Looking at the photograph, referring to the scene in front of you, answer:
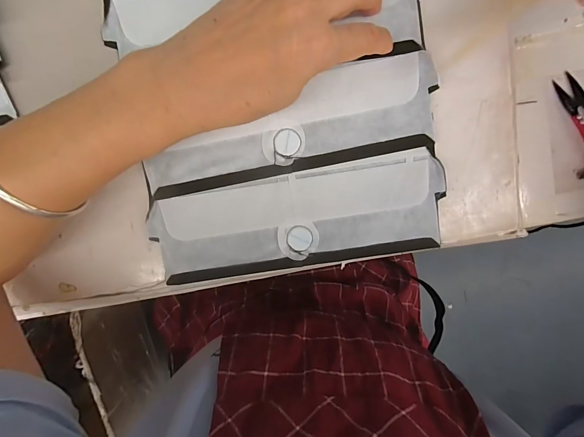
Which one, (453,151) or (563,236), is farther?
(563,236)

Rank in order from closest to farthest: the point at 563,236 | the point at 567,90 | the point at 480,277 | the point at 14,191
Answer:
the point at 14,191 < the point at 567,90 < the point at 563,236 < the point at 480,277

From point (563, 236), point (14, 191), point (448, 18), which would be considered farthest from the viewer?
point (563, 236)

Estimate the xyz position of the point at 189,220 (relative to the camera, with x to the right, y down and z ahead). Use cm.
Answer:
(-8.6, 0.2, 26.4)

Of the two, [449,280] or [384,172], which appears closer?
[384,172]

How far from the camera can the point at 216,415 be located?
0.229 m

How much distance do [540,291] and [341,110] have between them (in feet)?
3.575

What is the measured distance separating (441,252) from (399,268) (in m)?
0.887

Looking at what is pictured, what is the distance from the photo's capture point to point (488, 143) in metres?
0.249

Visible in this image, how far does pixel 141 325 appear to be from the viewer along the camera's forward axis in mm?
472

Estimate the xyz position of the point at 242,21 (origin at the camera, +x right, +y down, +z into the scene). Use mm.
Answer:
(-28, -112, 178)

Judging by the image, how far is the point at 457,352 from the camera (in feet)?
3.943

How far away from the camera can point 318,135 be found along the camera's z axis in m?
0.250

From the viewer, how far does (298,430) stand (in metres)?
0.215

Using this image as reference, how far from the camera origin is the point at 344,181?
0.259 meters

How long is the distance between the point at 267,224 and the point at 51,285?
193 millimetres

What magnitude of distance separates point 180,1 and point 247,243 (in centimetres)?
19.4

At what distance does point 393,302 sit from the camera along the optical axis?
0.423 meters

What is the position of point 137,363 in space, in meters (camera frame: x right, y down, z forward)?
(-0.221, 0.208, 0.454)

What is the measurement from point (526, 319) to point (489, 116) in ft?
3.527

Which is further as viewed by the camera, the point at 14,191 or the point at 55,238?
the point at 55,238

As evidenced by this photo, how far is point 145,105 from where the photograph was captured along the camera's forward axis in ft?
0.555
